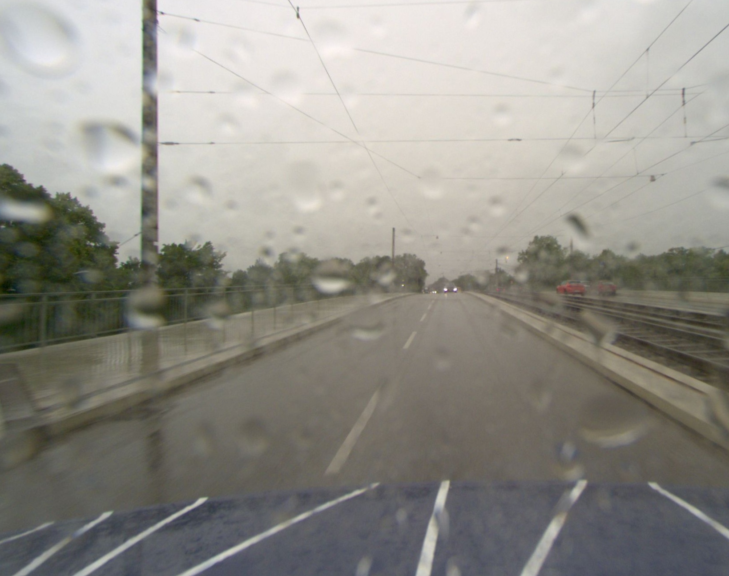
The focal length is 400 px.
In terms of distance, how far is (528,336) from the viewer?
10691mm

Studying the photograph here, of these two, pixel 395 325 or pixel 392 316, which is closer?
pixel 395 325

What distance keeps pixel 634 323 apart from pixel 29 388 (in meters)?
13.8

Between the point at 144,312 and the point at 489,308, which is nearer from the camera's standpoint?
the point at 144,312

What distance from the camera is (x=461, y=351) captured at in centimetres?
902

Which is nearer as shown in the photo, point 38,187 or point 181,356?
point 181,356

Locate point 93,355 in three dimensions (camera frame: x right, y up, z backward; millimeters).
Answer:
(-5568, -1428, -10135)

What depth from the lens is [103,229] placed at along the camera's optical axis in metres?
58.4

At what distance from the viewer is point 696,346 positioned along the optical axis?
24.1 feet

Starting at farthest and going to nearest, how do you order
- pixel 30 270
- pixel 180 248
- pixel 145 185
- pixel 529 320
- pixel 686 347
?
1. pixel 180 248
2. pixel 30 270
3. pixel 145 185
4. pixel 529 320
5. pixel 686 347

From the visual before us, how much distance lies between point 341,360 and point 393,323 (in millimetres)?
7026

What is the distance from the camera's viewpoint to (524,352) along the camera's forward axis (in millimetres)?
8323

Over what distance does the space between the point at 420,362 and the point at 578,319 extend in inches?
331

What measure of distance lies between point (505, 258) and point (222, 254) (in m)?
42.8

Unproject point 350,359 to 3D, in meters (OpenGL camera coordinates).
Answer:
(-0.17, -1.53, -9.02)

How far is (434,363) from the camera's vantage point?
797 cm

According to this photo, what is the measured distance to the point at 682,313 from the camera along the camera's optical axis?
1357cm

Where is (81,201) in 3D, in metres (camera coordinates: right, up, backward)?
(-33.69, 10.80, -58.40)

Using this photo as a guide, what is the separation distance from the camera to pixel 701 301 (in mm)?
21967

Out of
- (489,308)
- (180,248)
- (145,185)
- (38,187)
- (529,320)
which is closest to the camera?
(529,320)

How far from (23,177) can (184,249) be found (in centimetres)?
1455

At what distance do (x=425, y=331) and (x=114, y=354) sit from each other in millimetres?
7621

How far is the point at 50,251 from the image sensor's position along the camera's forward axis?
3708cm
